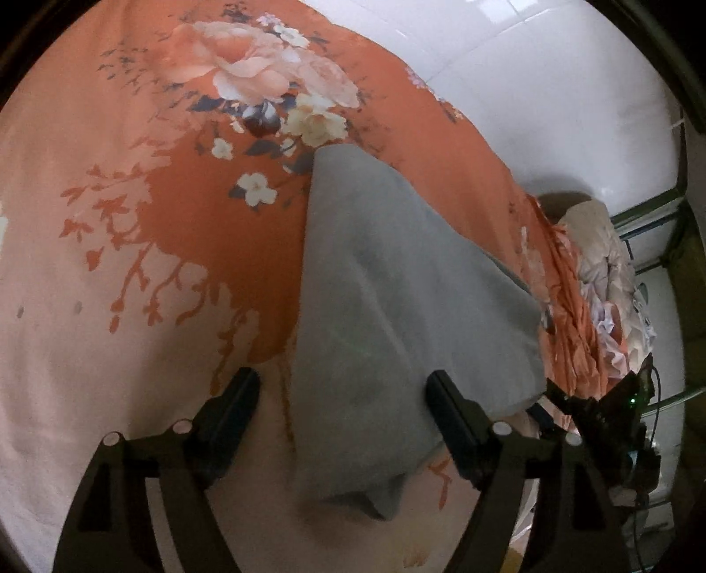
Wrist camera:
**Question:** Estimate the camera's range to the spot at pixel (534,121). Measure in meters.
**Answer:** approximately 0.471 meters

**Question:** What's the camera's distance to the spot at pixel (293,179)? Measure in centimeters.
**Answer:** approximately 16.1 centimeters

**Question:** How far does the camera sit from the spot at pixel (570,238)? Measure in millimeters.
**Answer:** approximately 543 millimeters

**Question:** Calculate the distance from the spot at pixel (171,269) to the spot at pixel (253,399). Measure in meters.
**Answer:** approximately 0.066 meters

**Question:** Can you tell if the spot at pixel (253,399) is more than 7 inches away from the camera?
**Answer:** no

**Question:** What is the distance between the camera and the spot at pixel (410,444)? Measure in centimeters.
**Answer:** approximately 10.5 centimeters

